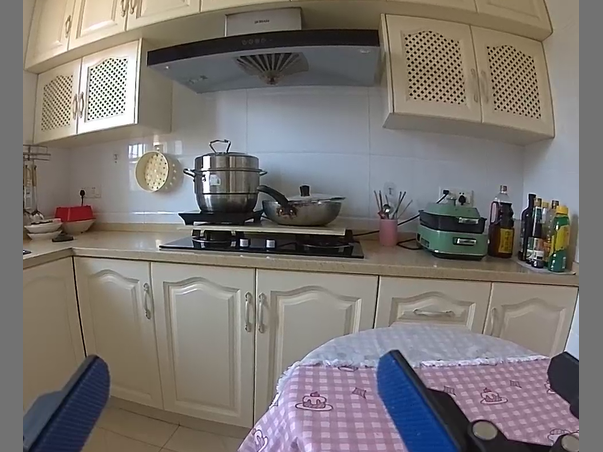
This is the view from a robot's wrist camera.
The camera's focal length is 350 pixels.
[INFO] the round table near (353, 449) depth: 0.37 metres
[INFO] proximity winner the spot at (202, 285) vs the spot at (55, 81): The spot at (202, 285)
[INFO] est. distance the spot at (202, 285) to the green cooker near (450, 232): 0.89 metres
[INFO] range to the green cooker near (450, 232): 1.17 metres
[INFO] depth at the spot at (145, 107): 1.47 metres
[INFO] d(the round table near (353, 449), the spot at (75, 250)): 1.33 metres
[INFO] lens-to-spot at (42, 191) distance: 1.60 metres
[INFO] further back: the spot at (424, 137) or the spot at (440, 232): The spot at (424, 137)
